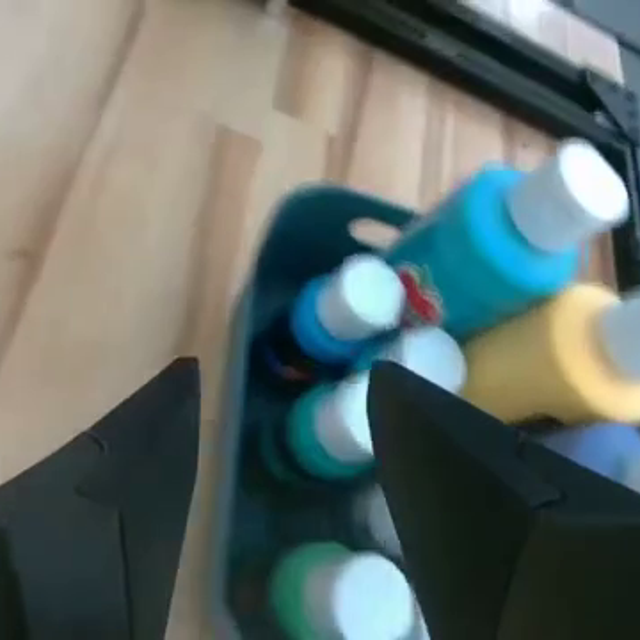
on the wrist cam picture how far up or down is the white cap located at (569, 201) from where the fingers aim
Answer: up 2.9 centimeters
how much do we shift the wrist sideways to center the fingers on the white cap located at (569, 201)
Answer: right 8.8 centimeters
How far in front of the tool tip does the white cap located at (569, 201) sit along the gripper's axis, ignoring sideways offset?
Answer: ~7.7 centimeters
